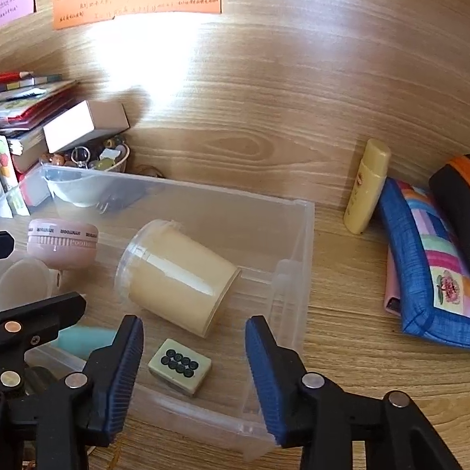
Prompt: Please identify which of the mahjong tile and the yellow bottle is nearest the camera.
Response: Of the two, the mahjong tile and the yellow bottle, the one nearest the camera is the mahjong tile.

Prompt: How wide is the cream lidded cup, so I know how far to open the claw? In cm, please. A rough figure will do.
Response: The cream lidded cup is approximately 7 centimetres in width.

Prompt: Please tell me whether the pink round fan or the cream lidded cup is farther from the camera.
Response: Measured from the camera, the farther of the pink round fan and the cream lidded cup is the pink round fan.

